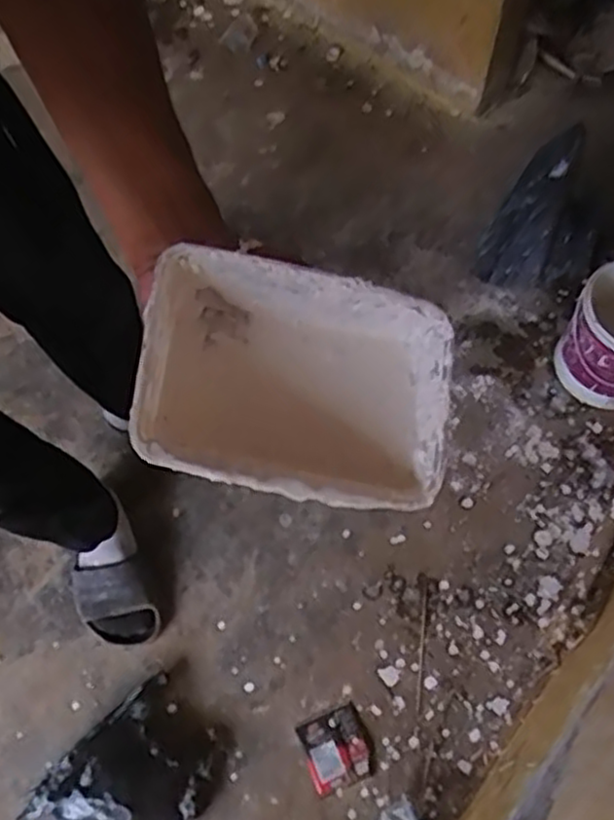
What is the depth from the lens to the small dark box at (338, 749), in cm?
99.6
